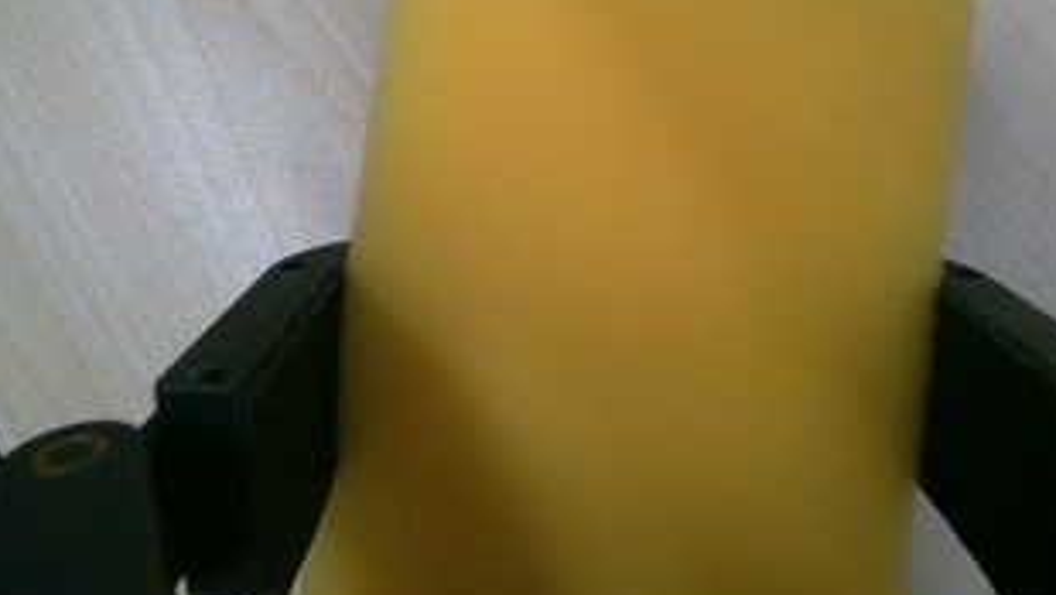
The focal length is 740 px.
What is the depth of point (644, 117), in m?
0.083
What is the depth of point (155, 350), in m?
0.123
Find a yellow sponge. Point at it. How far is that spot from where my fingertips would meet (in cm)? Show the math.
Where the fingertips would meet: at (600, 289), depth ≈ 11.2 cm
Yellow sponge: at (661, 145), depth ≈ 8.3 cm
Forward = object depth - fingertip depth = 8.3 - 11.2 = -2.9 cm
Right of the fingertips ≈ 0.4 cm
Down from the fingertips ≈ -1.8 cm
Distance = sqrt(forward^2 + right^2 + down^2) = sqrt((-2.9)^2 + 0.4^2 + (-1.8)^2) = 3.4 cm
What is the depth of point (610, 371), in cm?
8.3
